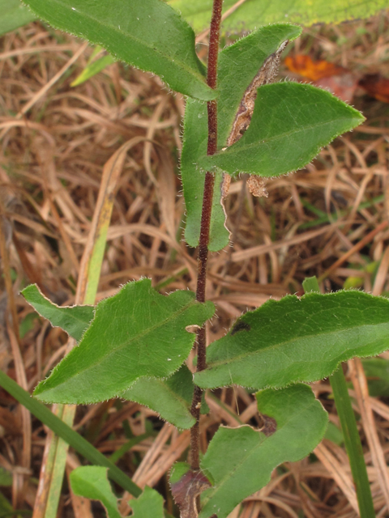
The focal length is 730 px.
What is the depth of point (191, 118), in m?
0.17
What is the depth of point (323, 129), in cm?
14.2
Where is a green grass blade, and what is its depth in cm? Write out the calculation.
Pixel: (352, 443)
Opposite edges: (336, 371), (369, 516)
Size in the image = sqrt((369 - 336)^2 + (516 - 371)^2) = 149 px
Physical size: about 4.1 cm
Distance from the camera = focal length * physical size / size in the image = 730 * 4.1 / 149 = 20.1 cm
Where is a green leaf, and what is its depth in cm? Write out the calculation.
Pixel: (228, 106)
Opposite edges: (185, 239), (263, 27)
Size in the image = sqrt((263 - 185)^2 + (239 - 27)^2) = 226 px
Physical size: about 5.2 cm
Distance from the camera = focal length * physical size / size in the image = 730 * 5.2 / 226 = 16.8 cm
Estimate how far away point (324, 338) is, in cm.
16.4
